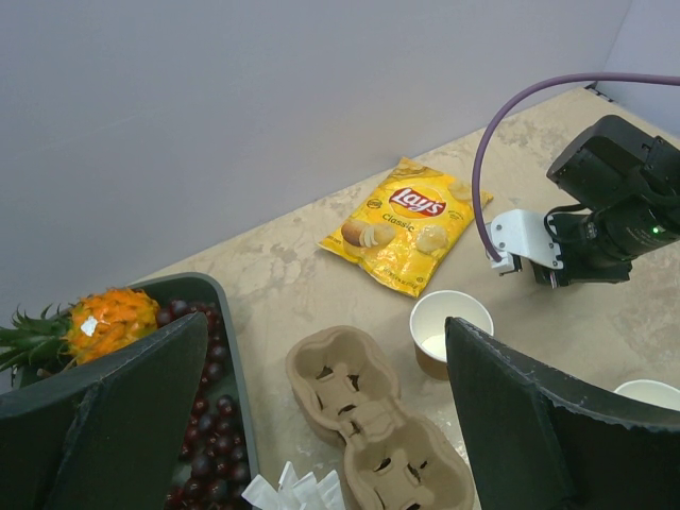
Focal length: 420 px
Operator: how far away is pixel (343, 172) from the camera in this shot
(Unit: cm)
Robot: 69.7 cm
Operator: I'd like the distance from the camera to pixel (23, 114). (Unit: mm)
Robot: 422 mm
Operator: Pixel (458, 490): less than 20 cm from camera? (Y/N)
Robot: N
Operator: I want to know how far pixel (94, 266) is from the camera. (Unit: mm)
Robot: 584 mm
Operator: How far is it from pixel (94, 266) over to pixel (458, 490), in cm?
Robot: 54.4 cm
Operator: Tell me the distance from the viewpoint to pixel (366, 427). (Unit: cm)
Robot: 38.0 cm
